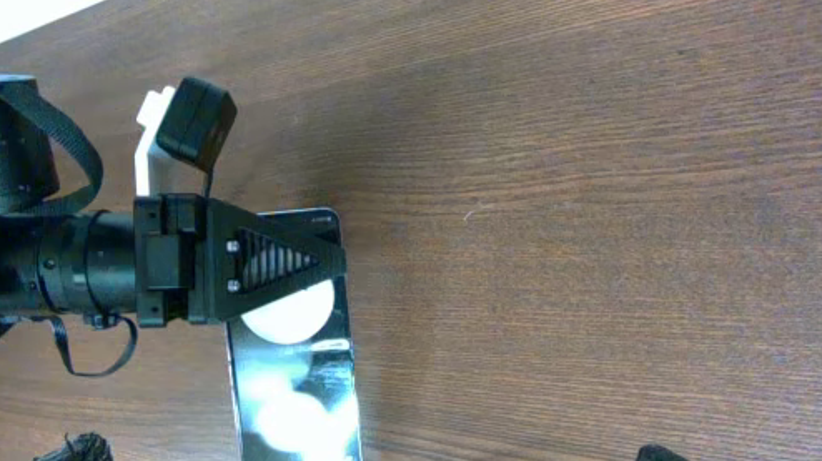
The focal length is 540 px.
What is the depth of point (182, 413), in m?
0.423
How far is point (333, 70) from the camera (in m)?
0.394
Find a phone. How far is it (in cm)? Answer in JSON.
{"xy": [290, 345], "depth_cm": 33.5}
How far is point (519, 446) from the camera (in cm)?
29.9
